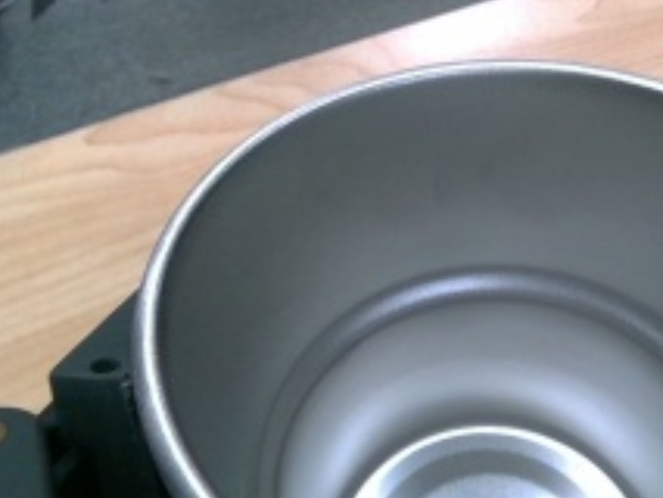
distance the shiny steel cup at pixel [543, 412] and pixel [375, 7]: About 1.20 metres.
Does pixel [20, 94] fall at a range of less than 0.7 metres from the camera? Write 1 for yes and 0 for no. 0
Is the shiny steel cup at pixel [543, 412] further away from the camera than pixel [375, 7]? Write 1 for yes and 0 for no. 0
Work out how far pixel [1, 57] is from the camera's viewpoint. About 1.36 metres.
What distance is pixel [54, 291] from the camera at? About 0.26 metres.
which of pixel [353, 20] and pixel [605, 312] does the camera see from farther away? Pixel [353, 20].
